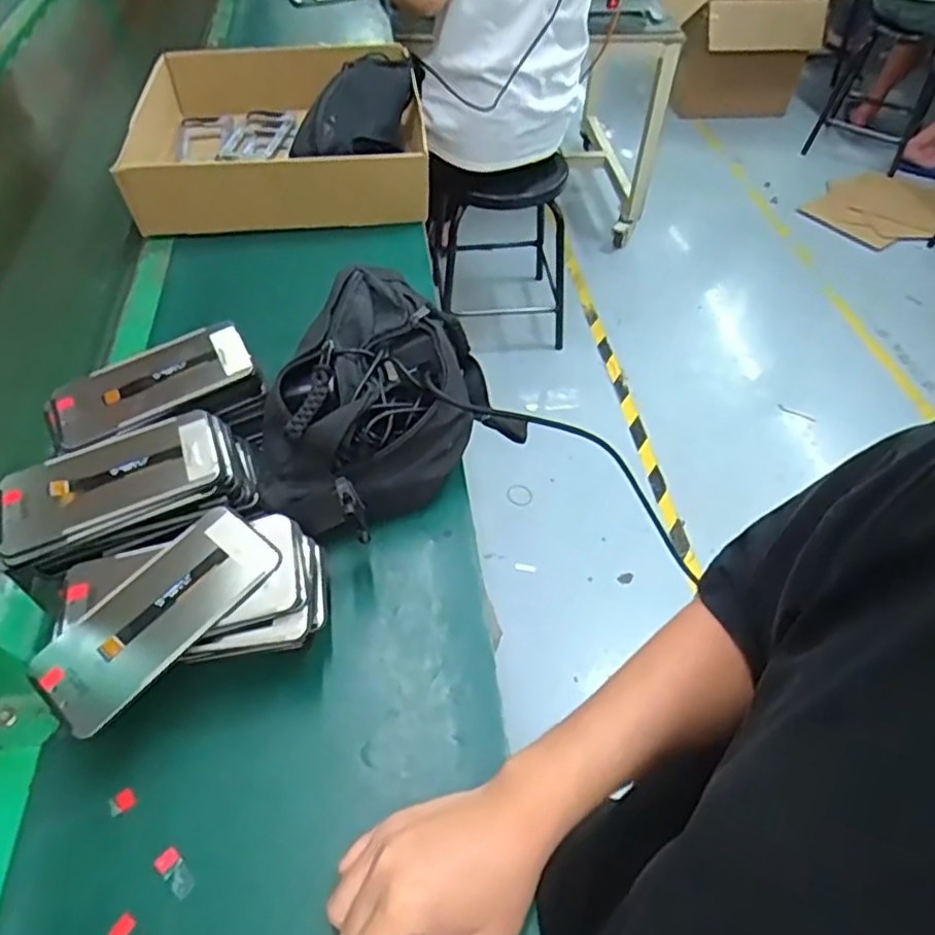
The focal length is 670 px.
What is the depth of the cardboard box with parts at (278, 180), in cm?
89.3
